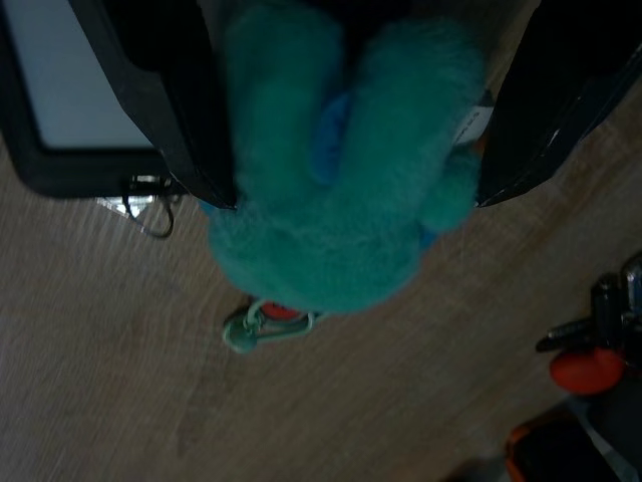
Give a pixel on the plush, and its distance along the optical axis in cm.
=> (331, 191), 8.9 cm
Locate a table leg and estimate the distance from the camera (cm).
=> I can't answer that: there isn't a table leg in the photo.
